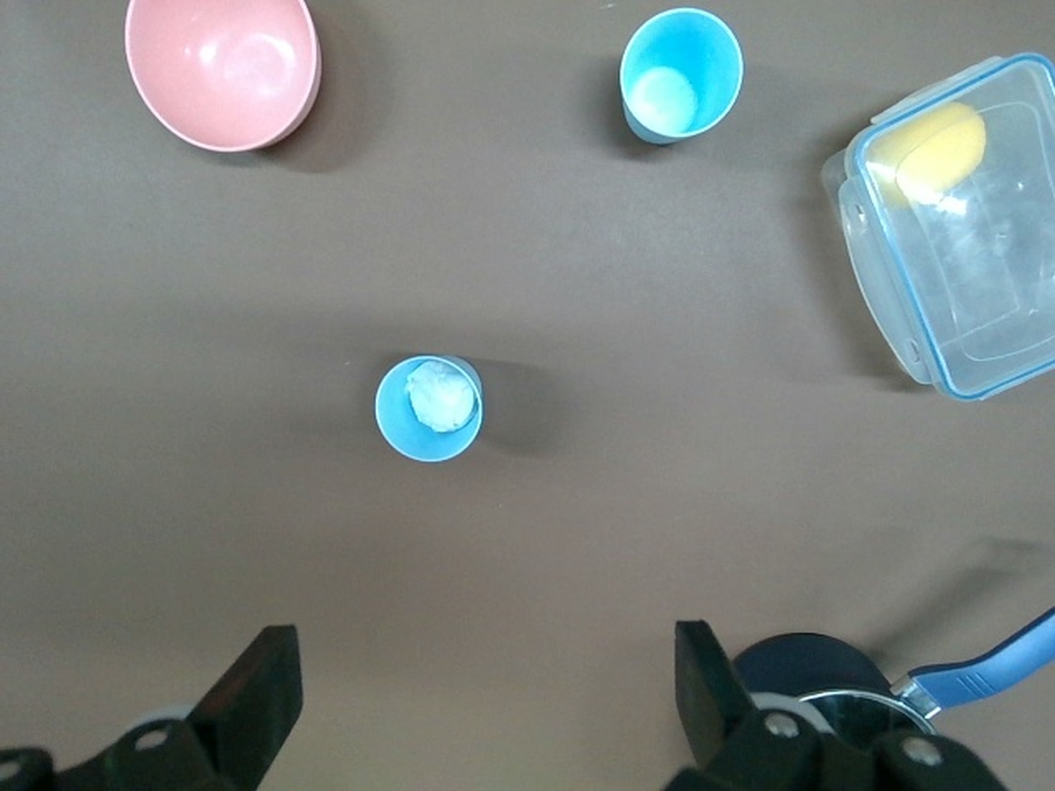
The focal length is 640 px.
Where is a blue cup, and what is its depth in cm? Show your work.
Position in the image: (683, 61)
Edges: (622, 88), (740, 59)
Size in the image = sqrt((740 - 622)^2 + (88 - 59)^2) = 122 px
Real size: about 8.5 cm
Depth = focal length * real size / size in the image = 640 * 8.5 / 122 = 44.6 cm
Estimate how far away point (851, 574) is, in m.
0.545
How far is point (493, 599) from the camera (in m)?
0.567
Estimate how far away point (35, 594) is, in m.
0.589
